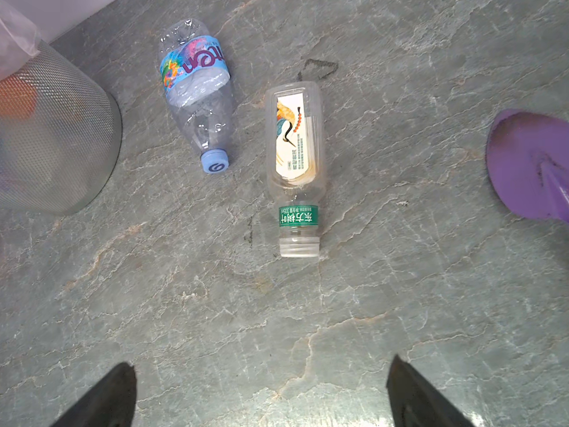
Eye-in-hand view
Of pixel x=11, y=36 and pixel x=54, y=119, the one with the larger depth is pixel x=54, y=119.
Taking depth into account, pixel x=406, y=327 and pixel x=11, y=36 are 47.9 cm apart.
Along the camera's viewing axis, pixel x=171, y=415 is 33.4 cm out.
